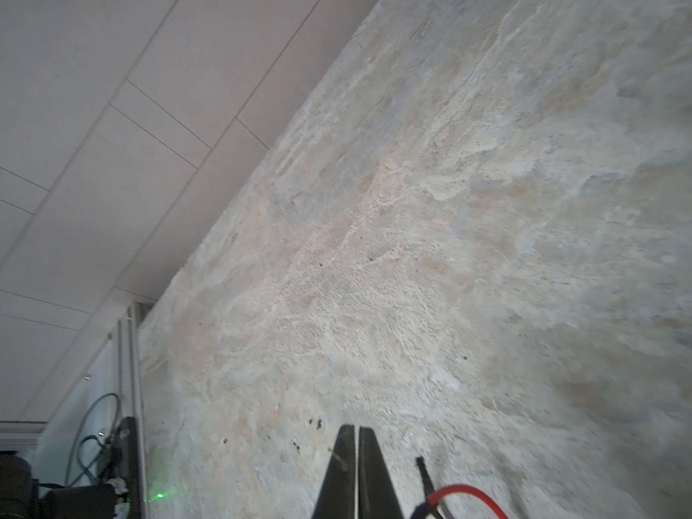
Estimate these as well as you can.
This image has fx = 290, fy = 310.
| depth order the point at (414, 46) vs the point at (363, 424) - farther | point at (414, 46) |
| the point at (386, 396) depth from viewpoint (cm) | 19.8 |
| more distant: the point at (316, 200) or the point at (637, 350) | point at (316, 200) |
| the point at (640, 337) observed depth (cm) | 13.7 |
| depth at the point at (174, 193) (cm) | 48.2 |
